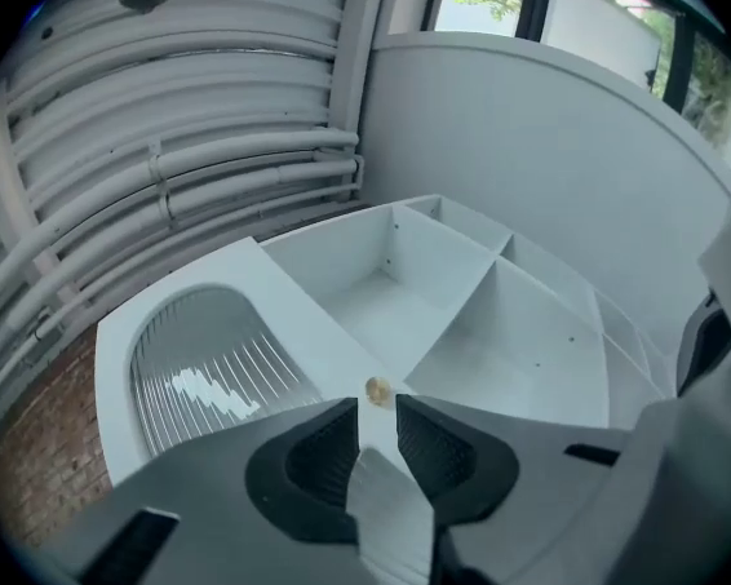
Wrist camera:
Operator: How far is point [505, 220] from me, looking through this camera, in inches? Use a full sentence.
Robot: The depth of point [505, 220] is 31.0 inches.
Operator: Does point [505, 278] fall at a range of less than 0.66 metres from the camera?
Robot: yes
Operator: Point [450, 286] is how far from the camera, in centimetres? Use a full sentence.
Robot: The range from the camera to point [450, 286] is 51.7 centimetres.
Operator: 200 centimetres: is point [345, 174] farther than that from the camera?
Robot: no
